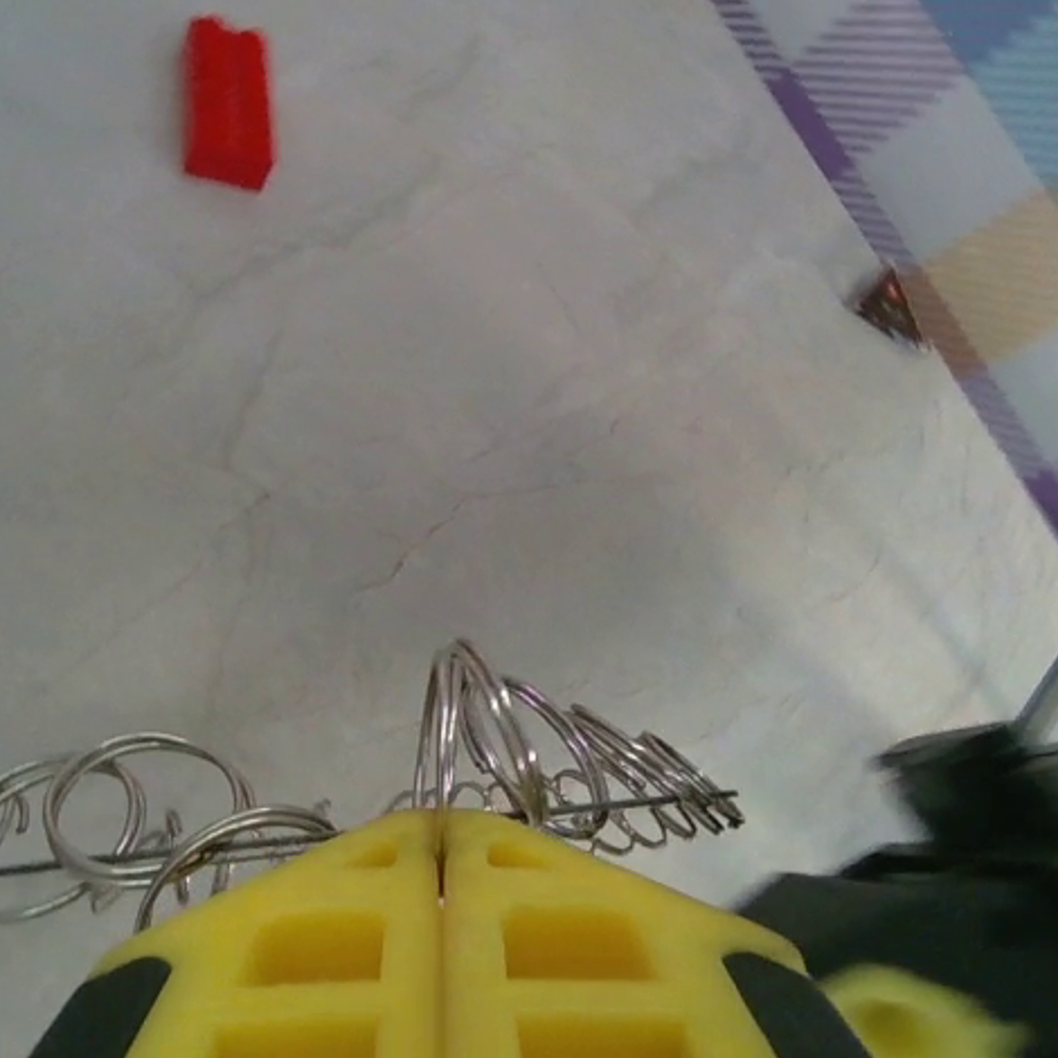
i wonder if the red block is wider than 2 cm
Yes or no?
Yes.
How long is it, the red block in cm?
6.3
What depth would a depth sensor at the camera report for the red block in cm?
34.0
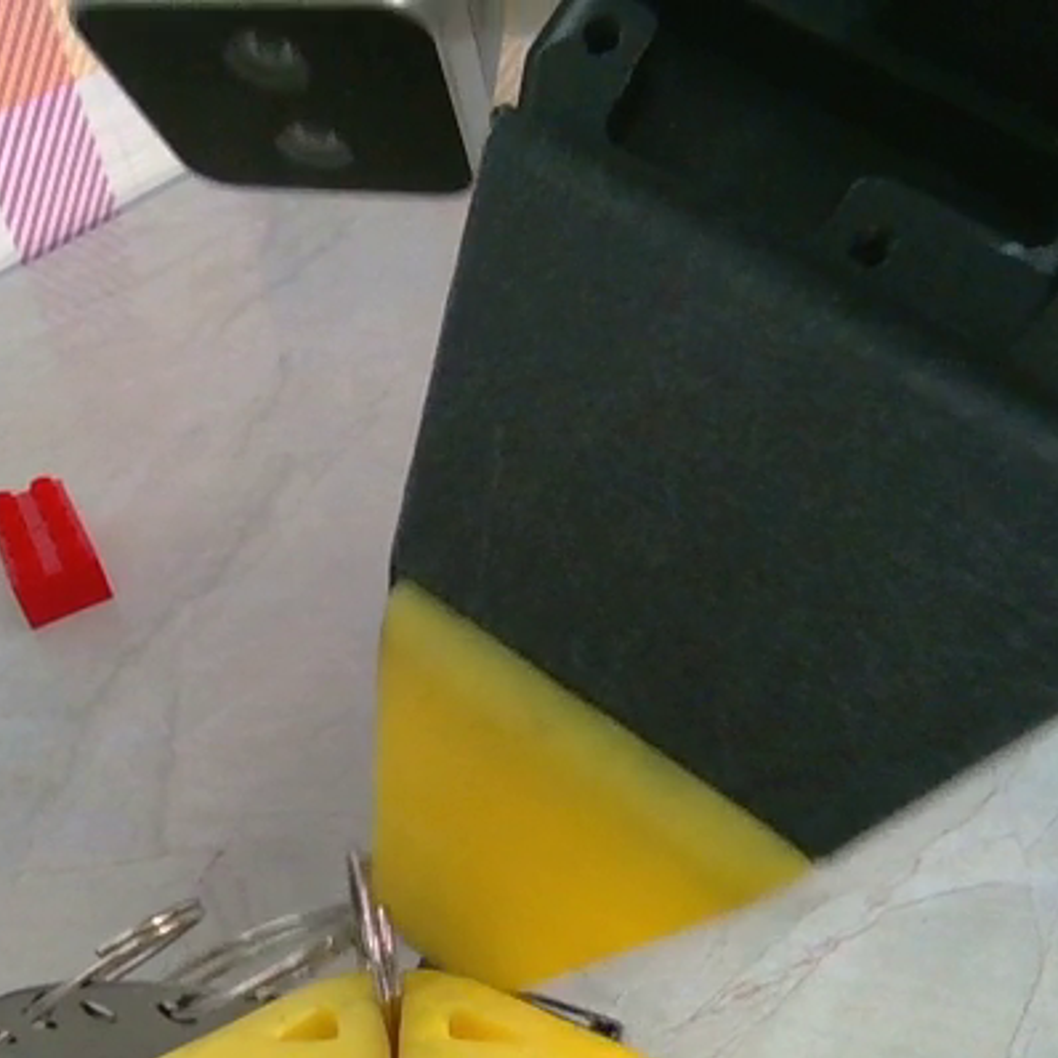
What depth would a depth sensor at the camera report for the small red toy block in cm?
37.1
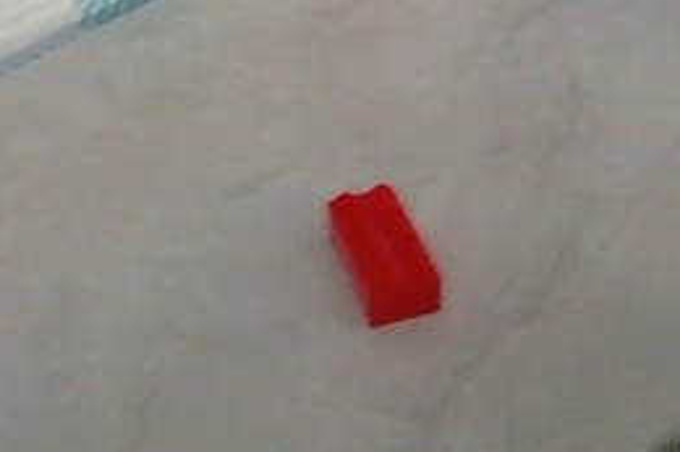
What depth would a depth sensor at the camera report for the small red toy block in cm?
41.9
